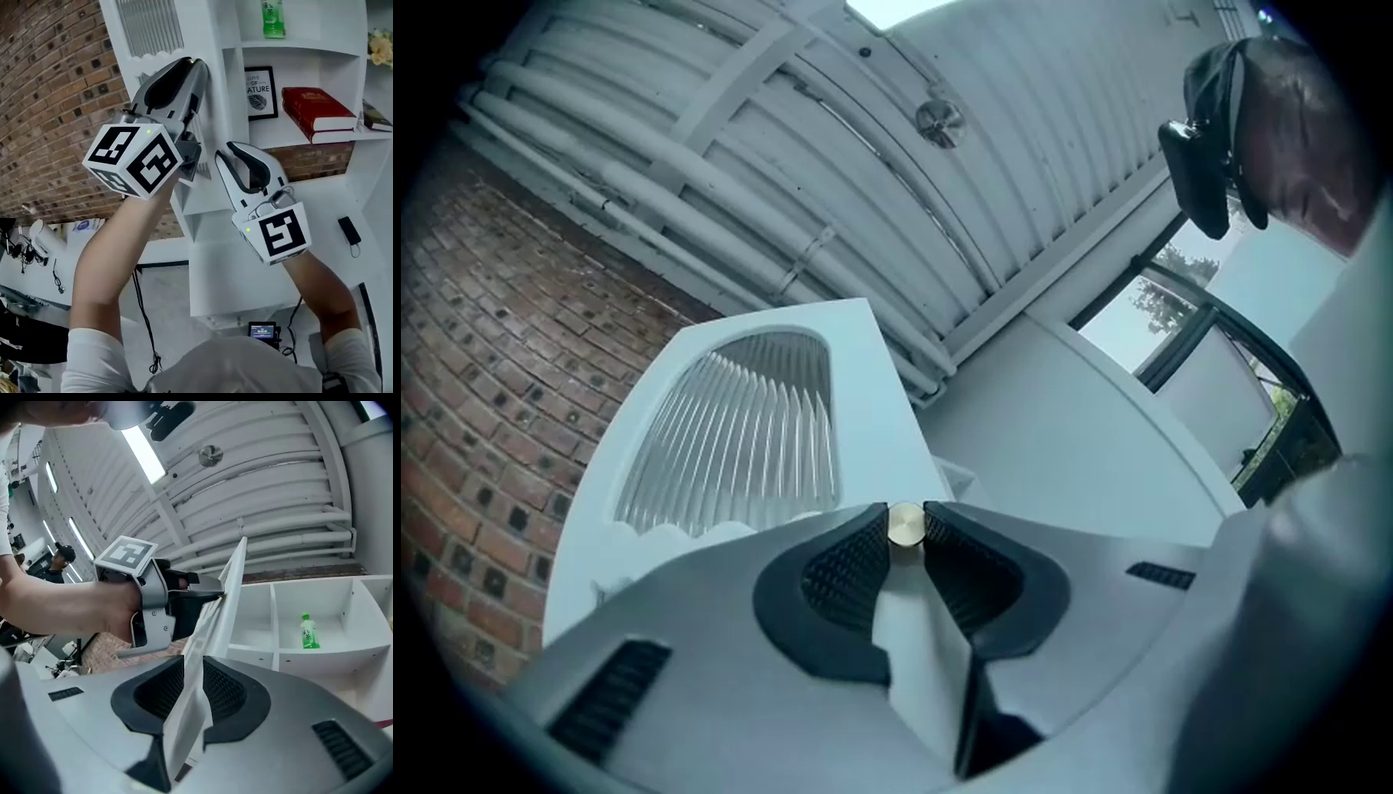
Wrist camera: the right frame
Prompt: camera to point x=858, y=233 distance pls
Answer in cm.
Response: 109.2 centimeters

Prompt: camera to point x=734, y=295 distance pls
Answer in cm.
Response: 80.2 centimeters

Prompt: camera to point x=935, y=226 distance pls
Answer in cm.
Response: 115.5 centimeters

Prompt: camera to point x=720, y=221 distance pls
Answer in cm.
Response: 78.1 centimeters

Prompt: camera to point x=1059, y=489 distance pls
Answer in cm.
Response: 88.7 centimeters

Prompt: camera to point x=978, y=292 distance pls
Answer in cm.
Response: 150.5 centimeters

